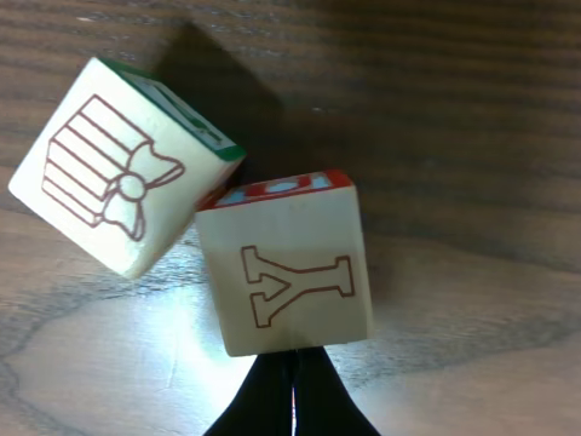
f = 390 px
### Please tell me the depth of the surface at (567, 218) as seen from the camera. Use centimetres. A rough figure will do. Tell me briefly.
Somewhere near 10 cm.

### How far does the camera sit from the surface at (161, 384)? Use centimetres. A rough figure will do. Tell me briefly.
11 cm, roughly.

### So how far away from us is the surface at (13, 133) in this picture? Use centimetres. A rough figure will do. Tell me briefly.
Close to 10 cm.

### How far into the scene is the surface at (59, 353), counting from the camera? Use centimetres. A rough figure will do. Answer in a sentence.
The surface at (59, 353) sits about 11 cm away.

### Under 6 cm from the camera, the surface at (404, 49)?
No.

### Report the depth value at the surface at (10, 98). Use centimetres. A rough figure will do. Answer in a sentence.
The depth is 10 cm.

